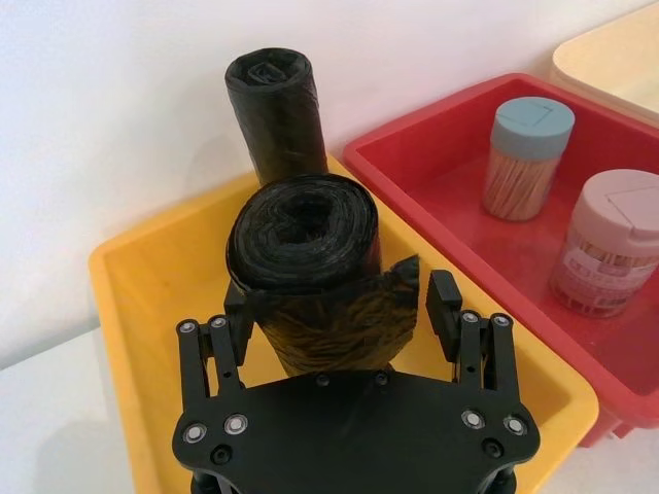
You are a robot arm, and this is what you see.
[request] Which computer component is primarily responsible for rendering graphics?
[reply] The graphics processing unit.
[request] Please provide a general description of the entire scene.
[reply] A black gripper is positioned over a yellow bin that holds two black rolls of what appear to be plastic bags. Beside it is a red bin containing two clear containers of thin wooden sticks, one with a blue lid and one with a pink lid. A white wall stands behind the bins, and part of a cream-coloured object is visible in the upper right corner.
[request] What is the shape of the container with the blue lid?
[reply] The container with the blue lid is cylindrical.
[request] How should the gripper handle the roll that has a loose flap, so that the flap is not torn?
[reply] Grip the wound body gently.
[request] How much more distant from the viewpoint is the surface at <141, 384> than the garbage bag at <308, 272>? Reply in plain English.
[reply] The distance from the camera to the surface at <141, 384> exceeds that to the garbage bag at <308, 272> by 0.098 metres.
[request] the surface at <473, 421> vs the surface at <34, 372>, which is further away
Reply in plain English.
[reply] In terms of distance to the camera, between the surface at <473, 421> and the surface at <34, 372> the larger belongs to the surface at <34, 372>.
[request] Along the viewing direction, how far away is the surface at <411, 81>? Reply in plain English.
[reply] Looking through the camera, the surface at <411, 81> is about 0.335 metres away.
